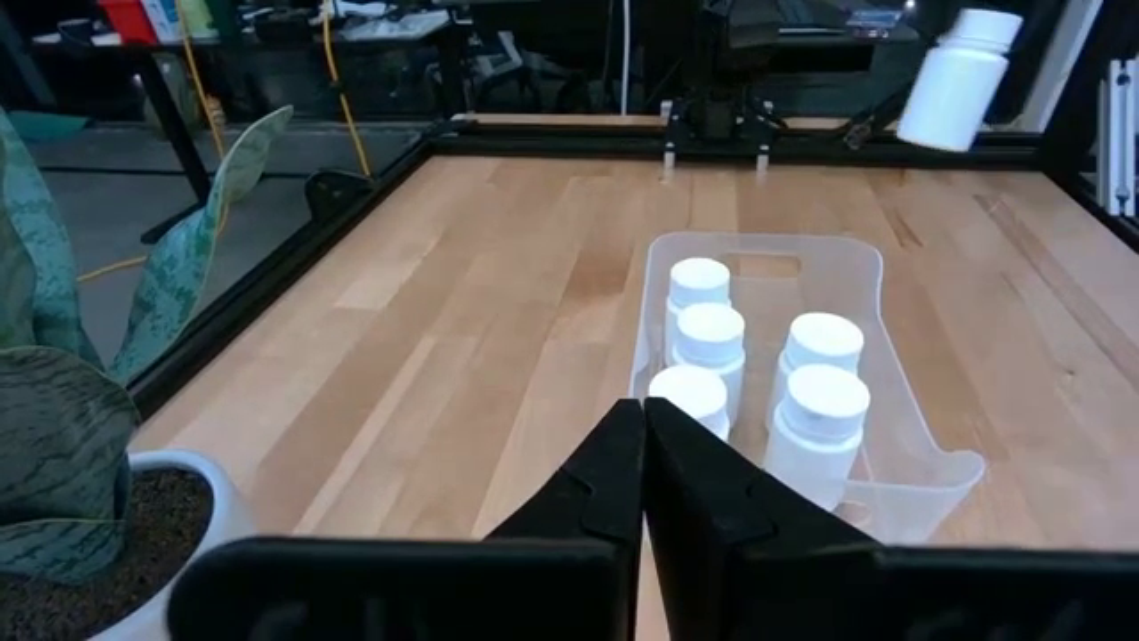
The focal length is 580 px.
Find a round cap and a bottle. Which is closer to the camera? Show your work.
Round cap: at (698, 275), depth ≈ 34.7 cm
Bottle: at (821, 412), depth ≈ 25.3 cm
Comparison: 25.3 < 34.7
Closer: bottle
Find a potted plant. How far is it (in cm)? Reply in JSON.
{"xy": [113, 515], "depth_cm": 20.8}
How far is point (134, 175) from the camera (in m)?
3.148
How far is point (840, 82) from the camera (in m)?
0.949
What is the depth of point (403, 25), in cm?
190.3
